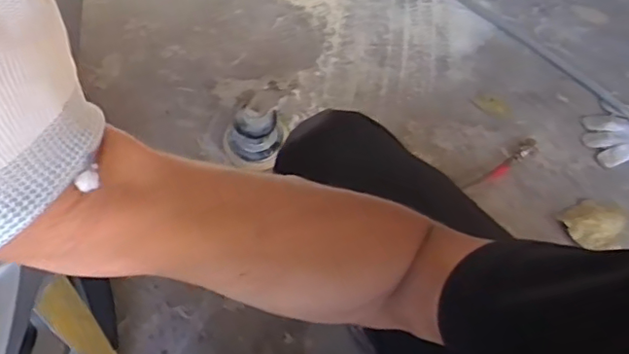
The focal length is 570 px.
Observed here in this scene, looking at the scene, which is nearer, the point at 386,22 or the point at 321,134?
the point at 321,134

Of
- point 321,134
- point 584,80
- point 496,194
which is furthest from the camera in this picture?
point 584,80

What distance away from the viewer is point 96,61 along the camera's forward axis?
109.7cm

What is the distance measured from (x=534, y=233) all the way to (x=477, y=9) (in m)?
0.51

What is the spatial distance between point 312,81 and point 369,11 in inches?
9.22

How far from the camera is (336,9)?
119.1cm

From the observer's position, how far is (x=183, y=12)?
3.738ft

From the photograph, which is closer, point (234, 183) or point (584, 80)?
point (234, 183)

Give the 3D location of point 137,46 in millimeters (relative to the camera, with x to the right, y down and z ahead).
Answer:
(-350, -259, 1109)

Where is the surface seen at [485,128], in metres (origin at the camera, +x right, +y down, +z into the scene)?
(0.307, -0.088, 1.044)

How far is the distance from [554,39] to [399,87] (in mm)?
359

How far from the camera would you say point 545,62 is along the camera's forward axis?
1.14m

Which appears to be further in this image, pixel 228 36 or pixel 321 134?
pixel 228 36

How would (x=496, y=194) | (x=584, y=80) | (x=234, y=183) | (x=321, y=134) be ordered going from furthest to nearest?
(x=584, y=80) > (x=496, y=194) > (x=321, y=134) > (x=234, y=183)

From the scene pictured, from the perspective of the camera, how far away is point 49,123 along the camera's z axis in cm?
17.9

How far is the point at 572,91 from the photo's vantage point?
109.8 cm

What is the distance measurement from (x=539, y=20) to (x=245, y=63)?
61.6 centimetres

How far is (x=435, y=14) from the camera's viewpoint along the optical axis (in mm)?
1185

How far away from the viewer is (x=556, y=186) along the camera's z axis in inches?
39.06

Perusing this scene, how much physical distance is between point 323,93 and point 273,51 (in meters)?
0.14

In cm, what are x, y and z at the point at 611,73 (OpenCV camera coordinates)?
(57.9, -20.4, 113.7)

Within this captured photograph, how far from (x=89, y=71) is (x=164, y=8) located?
0.20m

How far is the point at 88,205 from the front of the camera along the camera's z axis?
0.669ft
